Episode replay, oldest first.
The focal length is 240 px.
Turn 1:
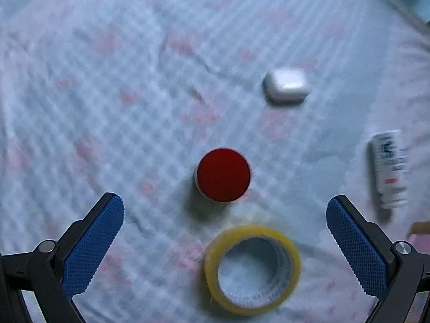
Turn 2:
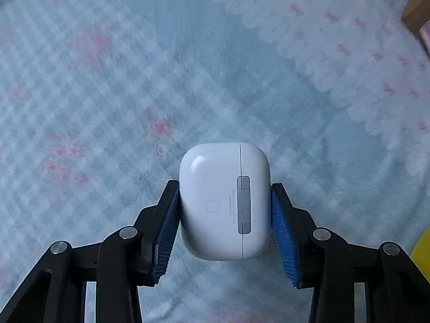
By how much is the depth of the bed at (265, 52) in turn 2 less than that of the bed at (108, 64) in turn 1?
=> 8.6 cm
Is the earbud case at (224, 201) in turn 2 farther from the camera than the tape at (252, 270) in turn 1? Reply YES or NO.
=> NO
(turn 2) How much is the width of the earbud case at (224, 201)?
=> 3.8 cm
